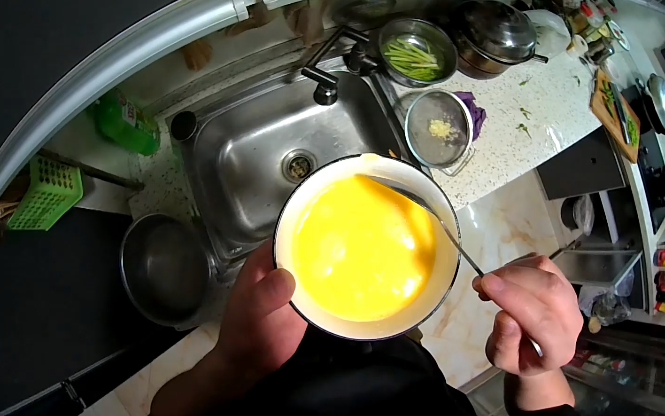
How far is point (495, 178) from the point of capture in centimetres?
72.0

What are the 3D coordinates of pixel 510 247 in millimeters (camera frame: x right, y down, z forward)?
(1033, 247, 1454)

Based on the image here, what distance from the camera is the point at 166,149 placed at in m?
0.676

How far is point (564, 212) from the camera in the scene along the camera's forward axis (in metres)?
1.413

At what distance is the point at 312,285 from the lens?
7.55 inches

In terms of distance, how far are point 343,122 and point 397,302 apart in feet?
2.524

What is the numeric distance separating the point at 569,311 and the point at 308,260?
179 mm

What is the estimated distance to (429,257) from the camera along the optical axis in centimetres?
19.9

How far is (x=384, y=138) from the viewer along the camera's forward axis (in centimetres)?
76.9

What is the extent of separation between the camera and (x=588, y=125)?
746mm

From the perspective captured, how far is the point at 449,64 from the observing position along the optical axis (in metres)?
0.712

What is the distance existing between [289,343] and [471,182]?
0.658m

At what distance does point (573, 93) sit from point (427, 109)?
714 mm

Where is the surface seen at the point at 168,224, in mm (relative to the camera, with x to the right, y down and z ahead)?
(-419, 48, 654)

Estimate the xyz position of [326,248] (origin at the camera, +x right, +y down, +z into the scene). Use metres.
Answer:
(-0.004, 0.027, 0.196)

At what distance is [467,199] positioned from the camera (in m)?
0.707
